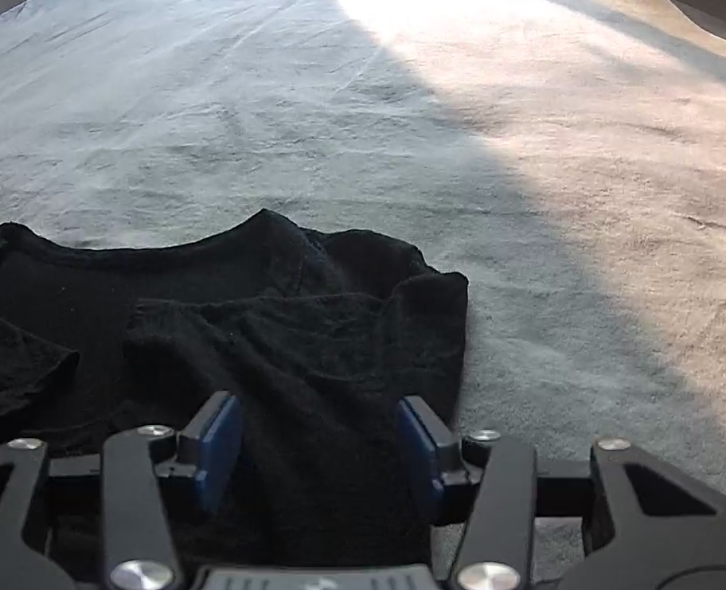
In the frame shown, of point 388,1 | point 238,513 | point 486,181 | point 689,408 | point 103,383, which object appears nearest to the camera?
point 238,513

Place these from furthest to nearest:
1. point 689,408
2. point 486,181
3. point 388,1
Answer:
1. point 388,1
2. point 486,181
3. point 689,408

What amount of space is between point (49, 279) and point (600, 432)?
0.921 feet

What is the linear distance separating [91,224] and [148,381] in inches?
6.50

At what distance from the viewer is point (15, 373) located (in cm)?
23.4

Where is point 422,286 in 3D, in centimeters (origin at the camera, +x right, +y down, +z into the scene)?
(2.5, -0.4, 24.4)

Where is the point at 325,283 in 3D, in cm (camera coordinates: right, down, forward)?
(-1.7, -0.5, 26.4)

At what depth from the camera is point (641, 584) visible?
0.053 m

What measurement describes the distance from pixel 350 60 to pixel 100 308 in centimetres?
35.7

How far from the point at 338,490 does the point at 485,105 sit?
324mm

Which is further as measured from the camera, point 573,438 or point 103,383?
point 103,383

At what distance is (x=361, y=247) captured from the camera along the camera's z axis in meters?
0.275

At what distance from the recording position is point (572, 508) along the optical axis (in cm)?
9.3

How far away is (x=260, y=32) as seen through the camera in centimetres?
64.6

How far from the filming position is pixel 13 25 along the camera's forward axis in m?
1.100

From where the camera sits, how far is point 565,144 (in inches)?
14.07

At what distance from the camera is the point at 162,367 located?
22.0 cm

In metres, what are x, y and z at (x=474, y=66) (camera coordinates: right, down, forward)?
(0.099, -0.196, 0.480)

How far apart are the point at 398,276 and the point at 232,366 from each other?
0.082 meters

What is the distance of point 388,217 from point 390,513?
177mm

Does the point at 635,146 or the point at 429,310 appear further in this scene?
the point at 635,146

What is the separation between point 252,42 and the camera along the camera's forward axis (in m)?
0.612

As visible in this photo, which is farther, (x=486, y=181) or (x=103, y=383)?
(x=486, y=181)
